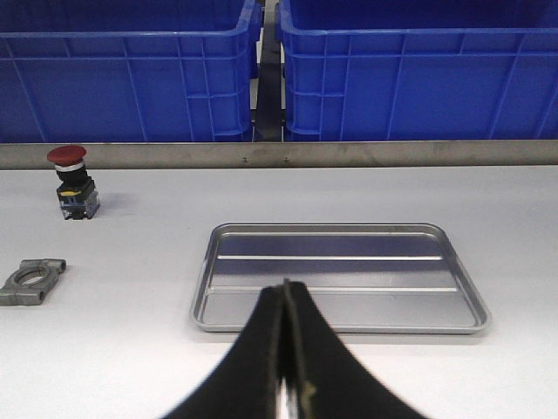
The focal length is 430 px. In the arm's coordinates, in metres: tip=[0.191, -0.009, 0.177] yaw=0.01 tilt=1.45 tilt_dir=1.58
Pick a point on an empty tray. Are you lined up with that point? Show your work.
Empty tray: at (340, 277)
Spot straight below the gripper: below the image
Gap right in the image ~ 0.054 m
Gap up in the image ~ 0.227 m
Image right, in the arm's axes = (cos(yaw), sin(yaw)) = (cos(0.01), sin(0.01)) = (1.000, 0.010)
Image up, in the arm's axes = (-sin(yaw), cos(yaw)) = (-0.010, 1.000)
Move = gap right * image right + gap up * image up = 0.054 * (1.000, 0.010) + 0.227 * (-0.010, 1.000) = (0.052, 0.228) m
Target = tip + move = (0.191, -0.009) + (0.052, 0.228) = (0.243, 0.219) m
Length of the move = sqrt(0.052**2 + 0.228**2) = 0.234 m
Lined up (within 0.02 m)? 0.234 >= 0.02, so no
